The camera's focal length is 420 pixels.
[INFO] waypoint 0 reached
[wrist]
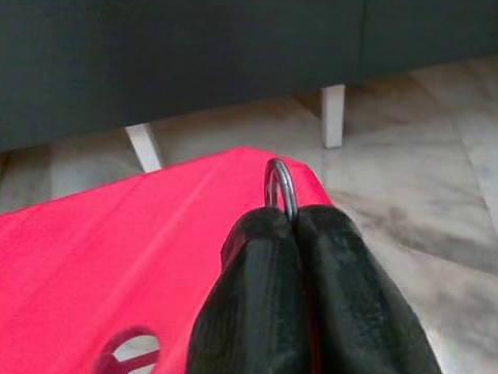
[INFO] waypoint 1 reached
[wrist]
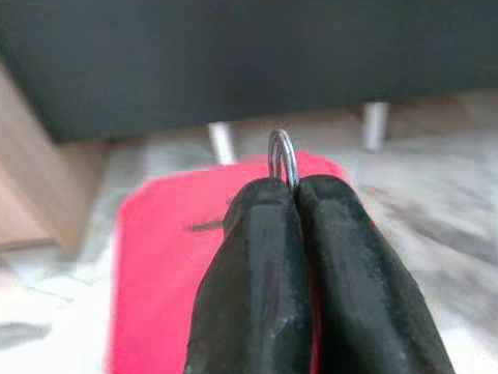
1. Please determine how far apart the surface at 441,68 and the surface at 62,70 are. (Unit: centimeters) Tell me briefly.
Estimated: 77.1 cm.
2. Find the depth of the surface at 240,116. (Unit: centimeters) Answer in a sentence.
It's 93.1 cm away.
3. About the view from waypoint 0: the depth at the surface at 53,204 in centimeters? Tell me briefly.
About 27.5 cm from the camera.
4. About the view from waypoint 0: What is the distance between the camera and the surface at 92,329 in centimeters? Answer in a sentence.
The camera is 20.2 cm from the surface at 92,329.
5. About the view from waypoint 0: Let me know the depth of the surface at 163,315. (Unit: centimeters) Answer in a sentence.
The camera is 20.1 cm from the surface at 163,315.
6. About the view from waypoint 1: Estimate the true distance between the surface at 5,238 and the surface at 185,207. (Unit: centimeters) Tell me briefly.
About 66.3 cm apart.
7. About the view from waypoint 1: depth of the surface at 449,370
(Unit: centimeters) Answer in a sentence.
That's 6.2 cm.
